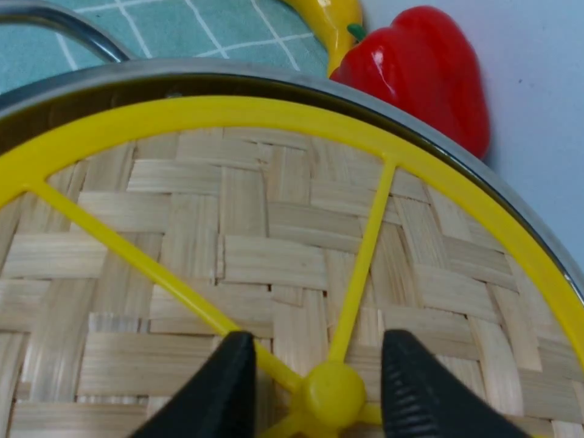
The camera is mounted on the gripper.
depth to pixel [203, 407] ... 3 in.
pixel [519, 166] depth (from camera) ... 12 in.
camera range to pixel [558, 64] ... 11 in.
depth at pixel [449, 44] ... 13 in.
pixel [159, 31] observed depth ... 14 in.
